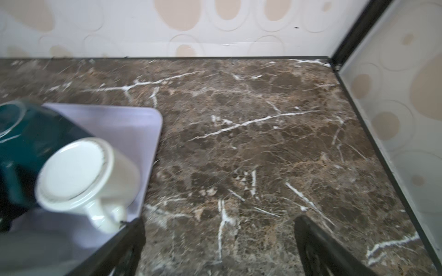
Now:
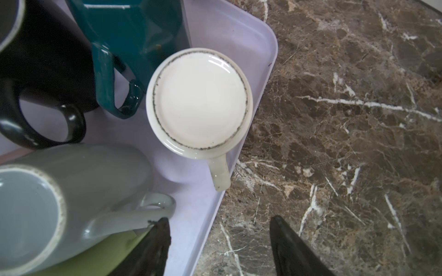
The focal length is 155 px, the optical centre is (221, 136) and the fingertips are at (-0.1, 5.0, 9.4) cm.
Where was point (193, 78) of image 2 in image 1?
[67, 158]
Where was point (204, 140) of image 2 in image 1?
[72, 192]
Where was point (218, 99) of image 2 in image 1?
[84, 163]
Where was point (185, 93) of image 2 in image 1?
[61, 169]
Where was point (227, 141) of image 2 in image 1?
[90, 186]
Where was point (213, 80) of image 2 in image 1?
[80, 154]
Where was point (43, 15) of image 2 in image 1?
out of view
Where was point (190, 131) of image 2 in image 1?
[64, 190]
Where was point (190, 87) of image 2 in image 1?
[65, 164]
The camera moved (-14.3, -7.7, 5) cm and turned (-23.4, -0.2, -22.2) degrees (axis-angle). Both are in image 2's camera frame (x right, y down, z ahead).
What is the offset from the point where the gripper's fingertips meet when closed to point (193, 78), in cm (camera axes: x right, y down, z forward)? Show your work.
In image 1: (67, 158)
Lens distortion: small
With the camera's turn undone = (67, 158) rotated by (23.4, 0.2, 22.2) degrees = (67, 27)
Disparity in x = 67 − 193 = -126 px
Pixels from centre = 67 − 221 = -154 px
Depth = (focal length × move right − pixels from centre × move ahead) / disparity = (155 × (-14.3) − (-154) × 5) / (-126) = (-2216.5 − (-770)) / (-126) = -1446.5 / (-126) = 11.5 cm
Right of the camera ≈ -2.1 cm
Down from the camera ≈ -4.1 cm
Offset = (right, down, depth) − fingertips = (-2.1, -4.1, 11.5) − (-0.1, 5.0, 9.4) = (-2.0, -9.1, 2.1) cm
Between the fingers? no
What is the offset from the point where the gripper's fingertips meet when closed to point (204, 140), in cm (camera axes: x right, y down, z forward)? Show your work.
In image 1: (72, 192)
Lens distortion: small
With the camera's turn undone = (72, 192) rotated by (23.4, 0.2, 22.2) degrees = (73, 68)
Disparity in x = 73 − 204 = -131 px
Pixels from centre = 73 − 221 = -148 px
Depth = (focal length × move right − pixels from centre × move ahead) / disparity = (155 × (-14.3) − (-148) × 5) / (-131) = (-2216.5 − (-740)) / (-131) = -1476.5 / (-131) = 11.3 cm
Right of the camera = (x − centre x) × depth / focal length = (204 − 221) × 11.3 / 155 = -1.2 cm
Down from the camera = (y − centre y) × depth / focal length = (140 − 136) × 11.3 / 155 = 0.3 cm
Offset = (right, down, depth) − fingertips = (-1.2, 0.3, 11.3) − (-0.1, 5.0, 9.4) = (-1.1, -4.7, 1.9) cm
Between the fingers? no
